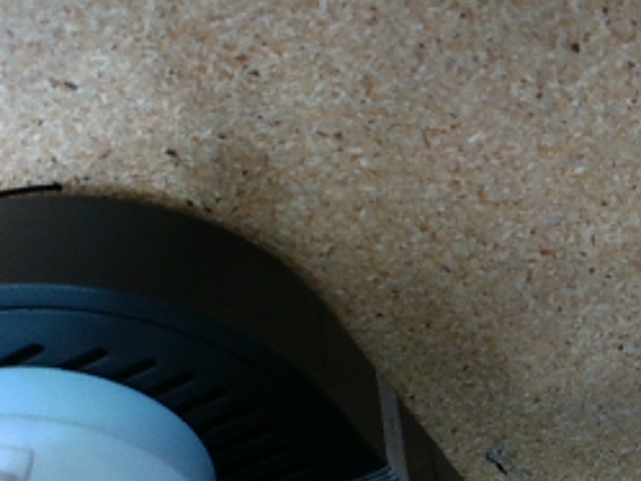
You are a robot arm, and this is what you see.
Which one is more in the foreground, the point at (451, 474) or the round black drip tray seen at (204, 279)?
The round black drip tray seen at (204, 279) is closer.
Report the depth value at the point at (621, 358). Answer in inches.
About 7.3in.
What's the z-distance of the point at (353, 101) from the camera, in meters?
It's about 0.144m away.
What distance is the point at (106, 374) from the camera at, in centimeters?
14.1cm.
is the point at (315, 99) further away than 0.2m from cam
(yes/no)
no
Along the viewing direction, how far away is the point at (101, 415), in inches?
Estimated at 5.4in.
